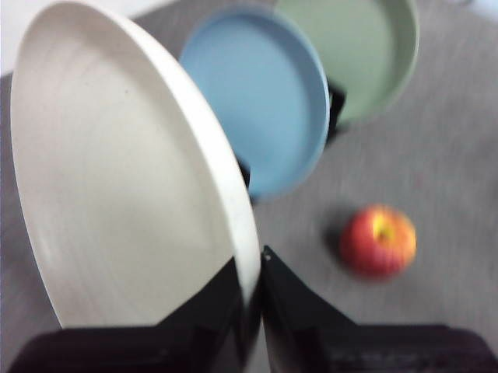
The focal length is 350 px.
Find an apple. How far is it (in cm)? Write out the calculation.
Pixel: (377, 245)
Edge pixels: (340, 240), (415, 240)
Span in pixels = 415 − 340 = 75 px
True span ≈ 7.0 cm
Depth = focal length × true span ÷ span in pixels = 350 × 7.0 ÷ 75 = 32.7 cm
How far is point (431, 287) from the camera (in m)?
0.385
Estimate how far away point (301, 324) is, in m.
0.078
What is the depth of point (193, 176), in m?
0.137
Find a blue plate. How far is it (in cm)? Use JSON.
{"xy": [254, 67], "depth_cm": 36.7}
